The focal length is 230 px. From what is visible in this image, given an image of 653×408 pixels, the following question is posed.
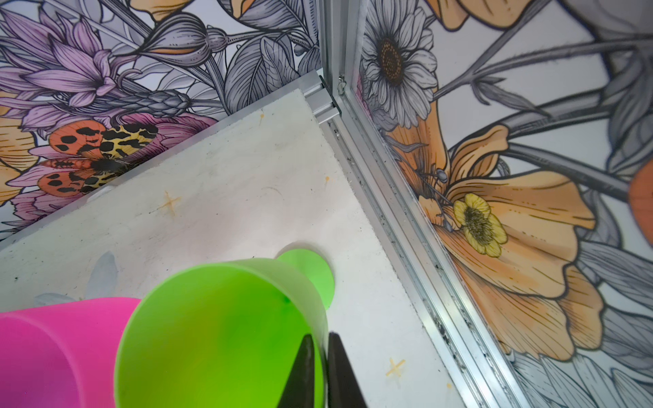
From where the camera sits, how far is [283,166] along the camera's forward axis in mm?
274

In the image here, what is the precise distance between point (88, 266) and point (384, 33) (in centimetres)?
40.6

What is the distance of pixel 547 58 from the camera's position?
112 millimetres

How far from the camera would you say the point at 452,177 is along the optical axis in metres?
0.219

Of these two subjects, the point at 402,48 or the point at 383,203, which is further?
the point at 383,203

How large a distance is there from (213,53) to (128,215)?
0.203 meters

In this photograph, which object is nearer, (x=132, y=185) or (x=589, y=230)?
(x=589, y=230)

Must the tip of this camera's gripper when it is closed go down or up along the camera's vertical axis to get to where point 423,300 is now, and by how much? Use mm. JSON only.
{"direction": "down", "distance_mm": 41}

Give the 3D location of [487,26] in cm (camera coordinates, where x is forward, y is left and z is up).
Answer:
(13.1, -9.6, 10.0)

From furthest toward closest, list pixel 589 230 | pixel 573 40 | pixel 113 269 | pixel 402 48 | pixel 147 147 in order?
pixel 147 147 → pixel 113 269 → pixel 402 48 → pixel 589 230 → pixel 573 40

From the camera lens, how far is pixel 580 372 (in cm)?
18.1

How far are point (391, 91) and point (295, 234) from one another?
0.603ft

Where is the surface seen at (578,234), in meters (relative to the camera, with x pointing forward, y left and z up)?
(0.135, -0.153, -0.011)

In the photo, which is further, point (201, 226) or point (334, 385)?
point (201, 226)

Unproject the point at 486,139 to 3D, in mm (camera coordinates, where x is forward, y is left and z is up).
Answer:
(165, -120, 50)

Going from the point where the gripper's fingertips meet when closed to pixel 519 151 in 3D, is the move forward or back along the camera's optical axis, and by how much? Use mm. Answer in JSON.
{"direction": "forward", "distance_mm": 51}

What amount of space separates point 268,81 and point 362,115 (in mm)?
132

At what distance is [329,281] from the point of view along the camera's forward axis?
0.819ft

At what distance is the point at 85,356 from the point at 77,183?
0.944 feet

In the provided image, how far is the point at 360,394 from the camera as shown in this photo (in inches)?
2.54

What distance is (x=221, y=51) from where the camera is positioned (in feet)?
0.773

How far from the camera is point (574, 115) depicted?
11.2 centimetres

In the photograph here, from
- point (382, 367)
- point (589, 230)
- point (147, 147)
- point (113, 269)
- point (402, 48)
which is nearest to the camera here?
point (589, 230)

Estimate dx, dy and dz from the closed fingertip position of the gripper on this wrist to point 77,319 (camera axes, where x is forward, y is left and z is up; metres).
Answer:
(0.013, 0.116, 0.004)

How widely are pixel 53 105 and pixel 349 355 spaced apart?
1.157ft

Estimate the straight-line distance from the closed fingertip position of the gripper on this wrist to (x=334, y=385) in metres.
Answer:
0.028

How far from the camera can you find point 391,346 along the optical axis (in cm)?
23.8
